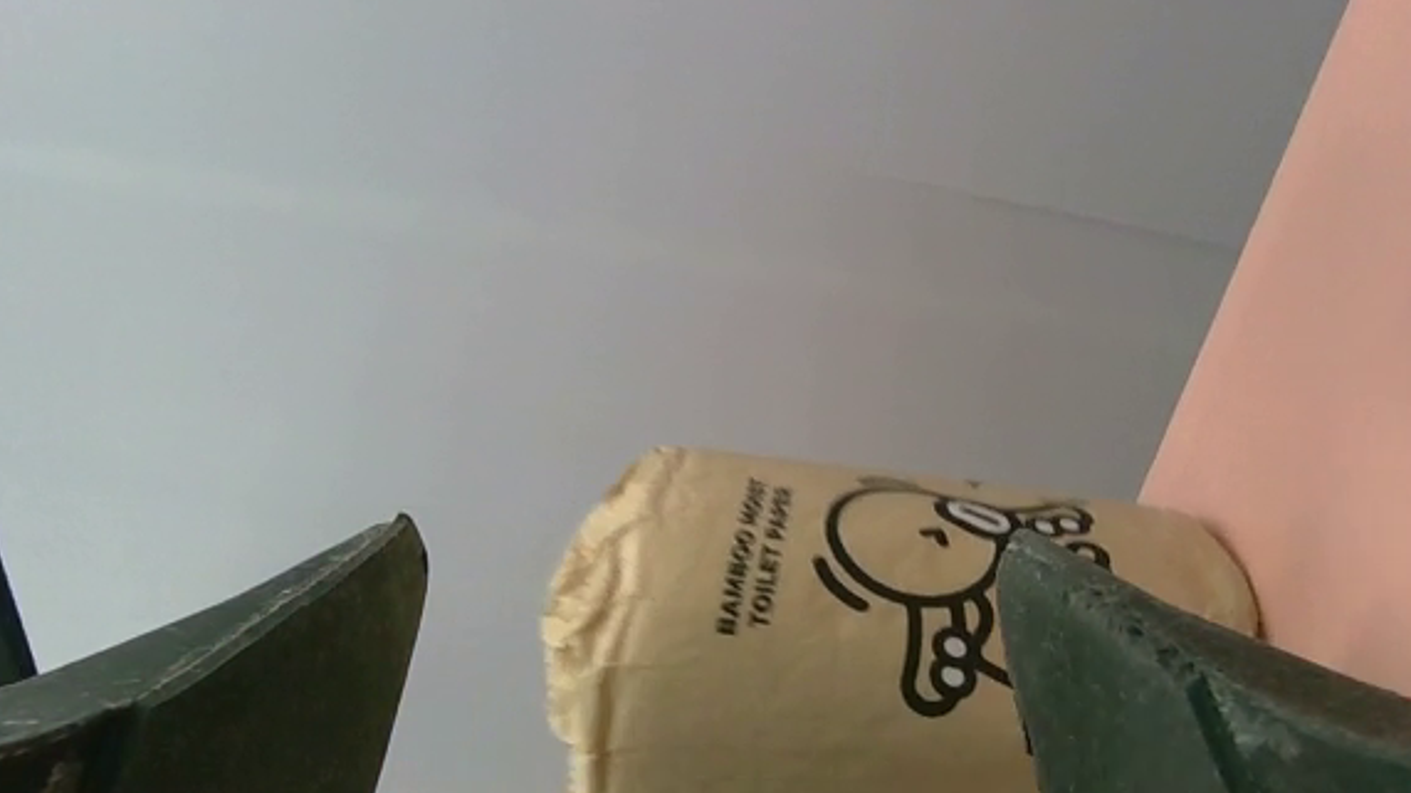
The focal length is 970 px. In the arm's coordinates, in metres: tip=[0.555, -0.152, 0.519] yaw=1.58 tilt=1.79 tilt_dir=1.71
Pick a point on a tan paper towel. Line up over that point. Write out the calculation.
Tan paper towel: at (801, 789)
Going straight down, the gripper lands at: (1385, 698)
Error right in the picture ≈ -0.022 m
Error up in the picture ≈ 0.040 m, ignoring height (the point only appears below the landing spot because of the viewpoint)
Picture right, in the arm's axes = (cos(yaw), sin(yaw)) = (cos(1.58), sin(1.58)) = (-0.009, 1.000)
Picture up, in the arm's axes = (-sin(yaw), cos(yaw)) = (-1.000, -0.009)
Move = error right × picture right + error up × picture up = -0.022 × (-0.009, 1.000) + 0.040 × (-1.000, -0.009) = (-0.040, -0.022) m
Target = tip + move = (0.555, -0.152) + (-0.040, -0.022) = (0.515, -0.174) m
Distance to move = √((-0.040)² + (-0.022)²) = 0.046 m
Already lined up (within 0.02 m)? 0.046 ≥ 0.02, so no
